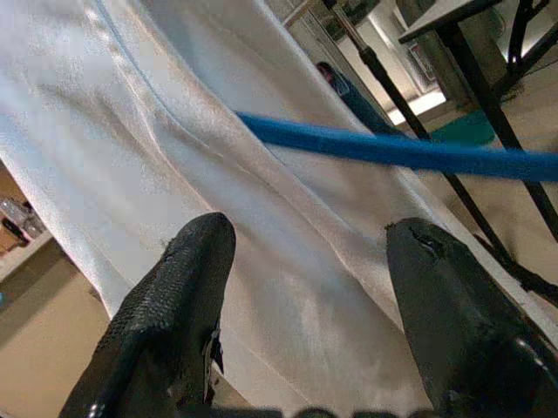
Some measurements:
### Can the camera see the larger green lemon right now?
no

### The surface at (282, 367) to the surface at (292, 272), how far? I need it in m.
0.040

### Give a pixel on the cloth, and its distance along the optical axis in m.
(218, 148), 0.111 metres

### Does the surface at (323, 194) lie farther from the camera than the surface at (420, 221)?
yes

### Estimate the camera's range to the blue bar at (392, 152). I need it in m.
0.091

